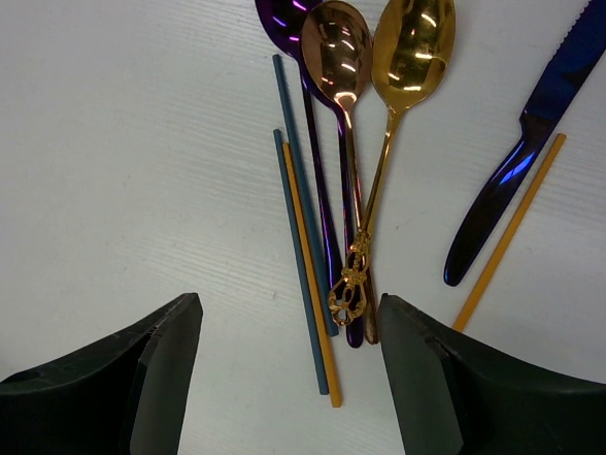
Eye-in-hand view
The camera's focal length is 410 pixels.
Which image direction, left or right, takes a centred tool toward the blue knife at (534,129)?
Right.
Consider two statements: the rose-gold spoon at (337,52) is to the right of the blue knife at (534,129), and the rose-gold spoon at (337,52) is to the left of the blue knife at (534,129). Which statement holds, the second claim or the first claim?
The second claim.
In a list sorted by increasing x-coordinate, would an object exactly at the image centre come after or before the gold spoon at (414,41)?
Before.
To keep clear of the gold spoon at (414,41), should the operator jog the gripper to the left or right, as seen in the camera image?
Left.
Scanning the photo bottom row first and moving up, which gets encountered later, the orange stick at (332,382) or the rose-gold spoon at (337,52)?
The rose-gold spoon.
